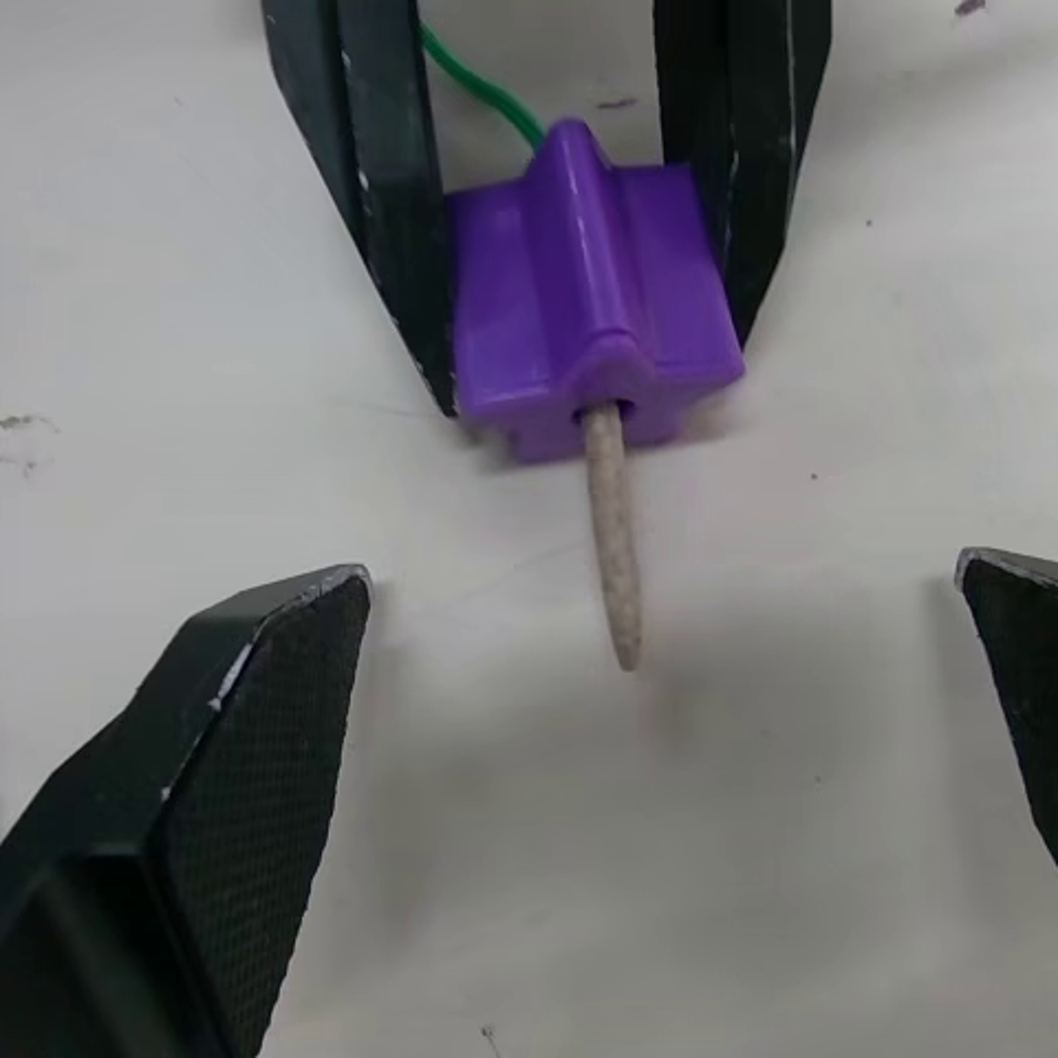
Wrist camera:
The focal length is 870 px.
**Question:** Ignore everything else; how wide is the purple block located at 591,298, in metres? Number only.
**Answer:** 0.030

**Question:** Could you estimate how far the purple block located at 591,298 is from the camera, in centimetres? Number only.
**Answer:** 9.1

